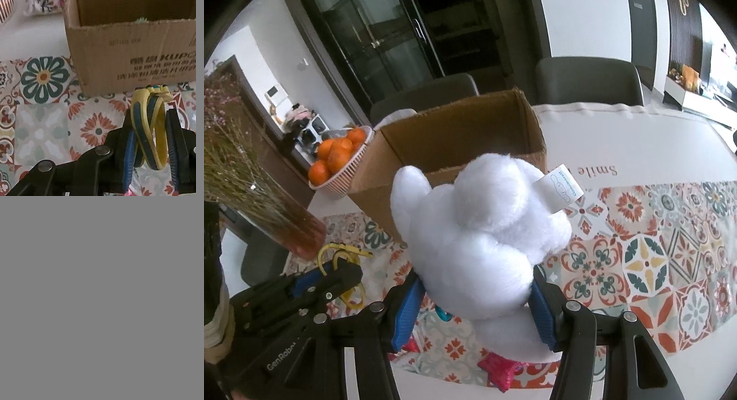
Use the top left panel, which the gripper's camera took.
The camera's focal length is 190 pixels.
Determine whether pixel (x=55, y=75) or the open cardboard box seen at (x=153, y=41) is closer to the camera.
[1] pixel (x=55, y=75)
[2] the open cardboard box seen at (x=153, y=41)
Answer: [2] the open cardboard box seen at (x=153, y=41)
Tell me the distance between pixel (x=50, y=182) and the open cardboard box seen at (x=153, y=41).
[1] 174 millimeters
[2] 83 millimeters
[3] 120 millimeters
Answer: [1] 174 millimeters
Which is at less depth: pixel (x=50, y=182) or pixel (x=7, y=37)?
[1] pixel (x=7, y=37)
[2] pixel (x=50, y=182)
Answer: [2] pixel (x=50, y=182)
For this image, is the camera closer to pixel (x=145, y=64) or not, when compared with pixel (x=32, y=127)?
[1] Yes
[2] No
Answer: [1] Yes
